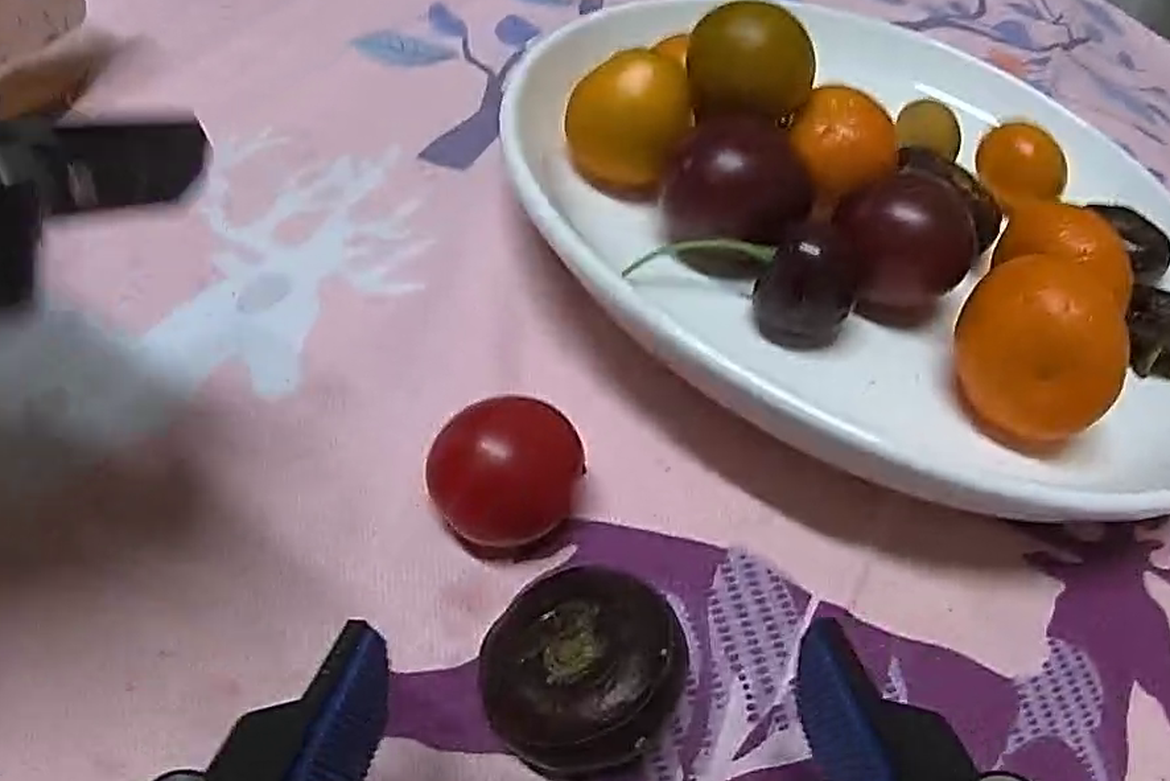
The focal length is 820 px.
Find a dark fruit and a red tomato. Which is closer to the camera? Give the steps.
Dark fruit: pixel (909, 229), depth ≈ 19.3 cm
Red tomato: pixel (506, 461), depth ≈ 15.4 cm
Depths: 15.4 < 19.3
Closer: red tomato
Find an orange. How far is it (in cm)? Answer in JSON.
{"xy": [1041, 331], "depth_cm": 16.7}
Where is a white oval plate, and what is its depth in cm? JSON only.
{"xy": [1158, 443], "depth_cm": 19.2}
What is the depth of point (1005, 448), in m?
0.19
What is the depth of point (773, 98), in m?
0.21
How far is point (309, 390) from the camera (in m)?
0.19
